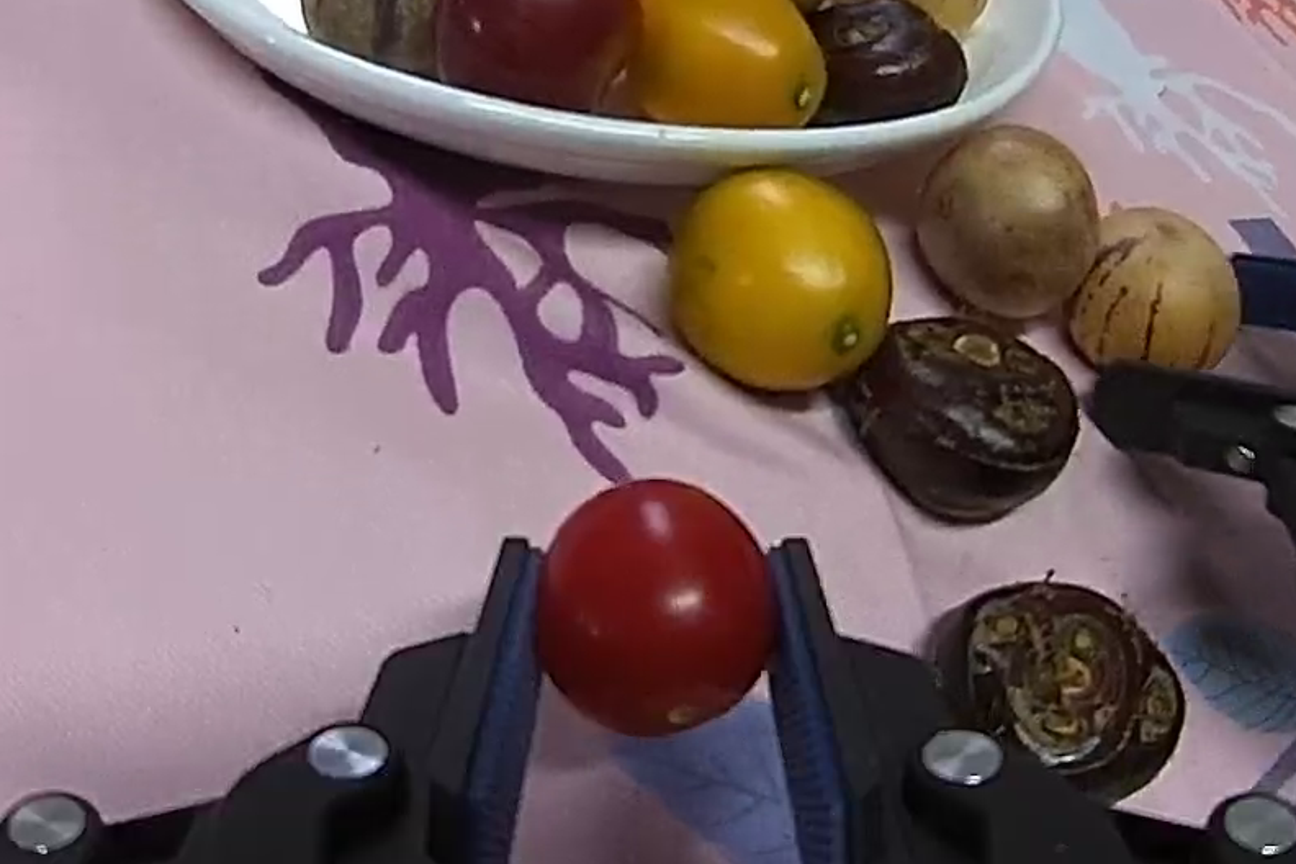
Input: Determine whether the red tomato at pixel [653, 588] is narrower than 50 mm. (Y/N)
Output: Y
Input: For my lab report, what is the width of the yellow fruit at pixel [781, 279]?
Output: 37 mm
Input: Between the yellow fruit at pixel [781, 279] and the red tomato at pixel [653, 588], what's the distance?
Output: 70 mm
